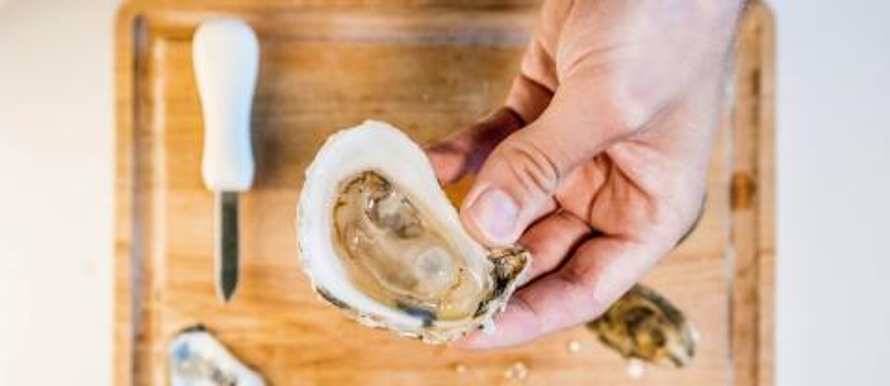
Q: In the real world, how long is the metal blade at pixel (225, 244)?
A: 6.8 centimetres
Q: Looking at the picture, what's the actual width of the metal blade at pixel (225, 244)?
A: 1.3 centimetres
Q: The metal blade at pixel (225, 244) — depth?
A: 97.0 centimetres
